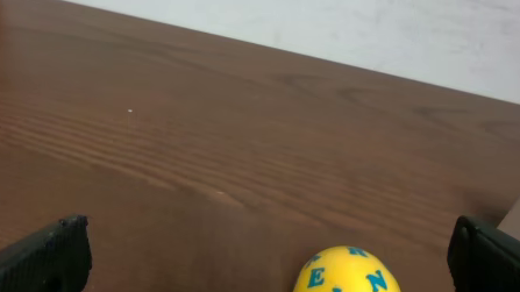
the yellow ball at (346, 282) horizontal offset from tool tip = right: 4.6 centimetres
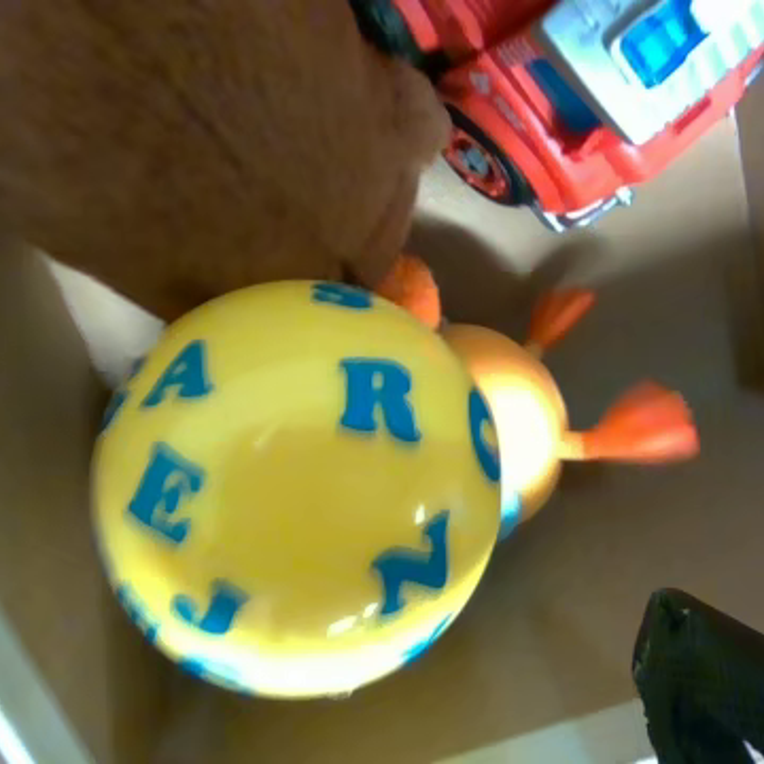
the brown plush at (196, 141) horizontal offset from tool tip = left: 1.4 centimetres
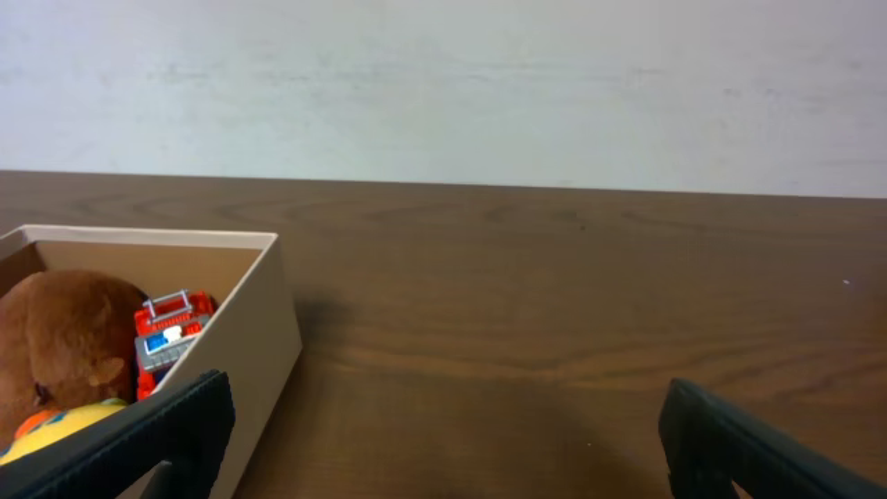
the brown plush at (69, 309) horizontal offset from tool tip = left: 21.6 centimetres
